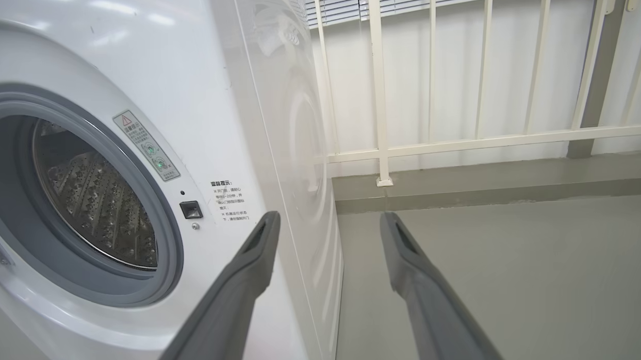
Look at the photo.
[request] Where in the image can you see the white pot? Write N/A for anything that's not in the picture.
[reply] N/A
[request] Any white railing in view?
[reply] yep
[request] Where in the image can you see a low grey ledge? Write N/A for anything that's not in the picture.
[reply] (482, 184)
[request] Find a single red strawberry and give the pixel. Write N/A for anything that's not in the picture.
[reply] N/A
[request] Can you measure the spot at (218, 131) to the spot at (530, 327)? Measure in cm. No need to be exact. Spell it out.
[reply] seventy-six centimetres
